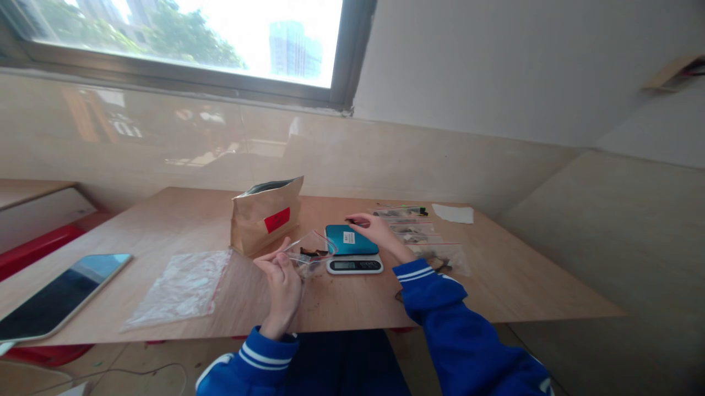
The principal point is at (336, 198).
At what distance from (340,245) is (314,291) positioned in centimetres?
14.1

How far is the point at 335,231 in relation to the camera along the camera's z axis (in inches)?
19.22

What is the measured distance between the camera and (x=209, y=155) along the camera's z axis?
2.228m

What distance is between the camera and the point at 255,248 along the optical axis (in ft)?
1.383

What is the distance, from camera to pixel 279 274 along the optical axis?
0.894 feet

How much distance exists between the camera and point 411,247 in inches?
17.96

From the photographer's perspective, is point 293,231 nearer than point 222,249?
No

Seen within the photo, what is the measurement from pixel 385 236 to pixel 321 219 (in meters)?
0.283

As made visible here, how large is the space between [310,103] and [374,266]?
1.951 feet

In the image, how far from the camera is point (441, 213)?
2.253 ft

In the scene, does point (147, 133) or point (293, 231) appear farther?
point (147, 133)

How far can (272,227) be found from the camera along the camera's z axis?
0.398 metres

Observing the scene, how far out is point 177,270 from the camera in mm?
353

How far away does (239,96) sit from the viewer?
1.517 ft

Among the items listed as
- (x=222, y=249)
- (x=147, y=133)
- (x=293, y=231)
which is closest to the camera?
(x=222, y=249)

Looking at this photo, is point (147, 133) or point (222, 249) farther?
point (147, 133)

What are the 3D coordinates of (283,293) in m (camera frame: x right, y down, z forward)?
(-0.078, 0.186, 0.260)

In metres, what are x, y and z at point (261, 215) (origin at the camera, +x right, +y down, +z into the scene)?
(-0.149, 0.043, 0.348)

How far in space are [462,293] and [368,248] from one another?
0.215 metres

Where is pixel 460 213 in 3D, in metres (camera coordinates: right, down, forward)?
(0.487, 0.072, 0.690)

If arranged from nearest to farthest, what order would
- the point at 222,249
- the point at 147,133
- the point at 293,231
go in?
1. the point at 222,249
2. the point at 293,231
3. the point at 147,133

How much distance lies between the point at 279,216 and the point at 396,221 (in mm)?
363

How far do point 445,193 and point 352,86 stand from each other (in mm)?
617
